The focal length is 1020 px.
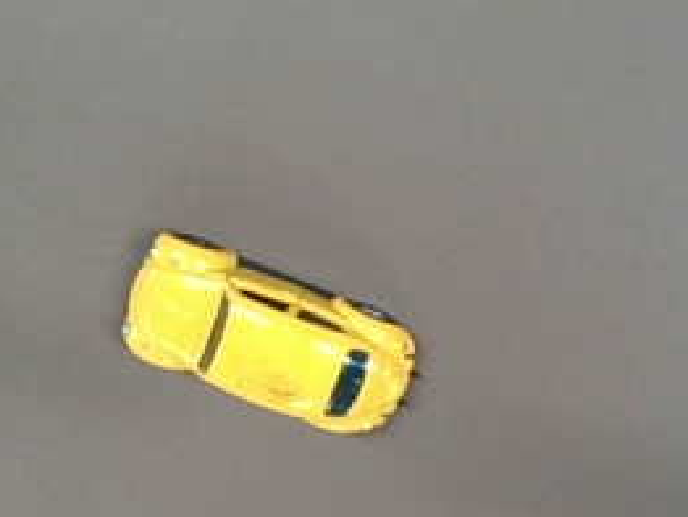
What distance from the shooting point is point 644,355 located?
372mm

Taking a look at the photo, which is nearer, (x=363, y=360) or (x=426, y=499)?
(x=363, y=360)

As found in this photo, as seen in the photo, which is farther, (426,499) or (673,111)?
(426,499)

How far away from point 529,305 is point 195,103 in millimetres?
142

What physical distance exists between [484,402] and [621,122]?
11.2 cm

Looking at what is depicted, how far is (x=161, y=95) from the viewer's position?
0.376m

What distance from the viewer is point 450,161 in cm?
37.0

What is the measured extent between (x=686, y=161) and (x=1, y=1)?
0.250 m

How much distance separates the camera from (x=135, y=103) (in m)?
0.378

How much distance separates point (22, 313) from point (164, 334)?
0.220 feet

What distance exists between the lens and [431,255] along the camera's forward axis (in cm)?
37.5

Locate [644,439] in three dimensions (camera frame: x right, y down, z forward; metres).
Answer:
(0.113, 0.068, 0.376)

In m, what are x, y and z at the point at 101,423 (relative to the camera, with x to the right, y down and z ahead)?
(-0.096, 0.066, 0.397)

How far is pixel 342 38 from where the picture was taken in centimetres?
36.8

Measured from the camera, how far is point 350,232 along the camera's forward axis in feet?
1.237

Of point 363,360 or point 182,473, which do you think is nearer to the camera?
point 363,360

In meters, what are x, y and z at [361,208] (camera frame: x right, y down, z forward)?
(0.006, -0.017, 0.376)

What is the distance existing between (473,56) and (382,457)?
0.497ft

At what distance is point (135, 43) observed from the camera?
1.229 ft

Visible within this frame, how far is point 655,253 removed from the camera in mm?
366

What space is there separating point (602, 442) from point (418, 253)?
99mm
